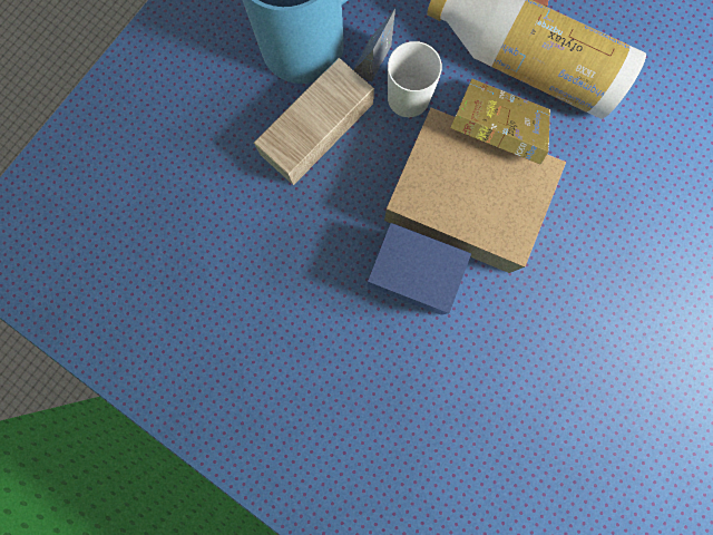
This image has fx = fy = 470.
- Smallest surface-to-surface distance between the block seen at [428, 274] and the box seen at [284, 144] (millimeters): 97
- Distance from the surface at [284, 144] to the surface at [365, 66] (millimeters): 109
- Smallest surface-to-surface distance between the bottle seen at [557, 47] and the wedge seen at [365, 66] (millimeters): 35
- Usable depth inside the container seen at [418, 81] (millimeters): 50
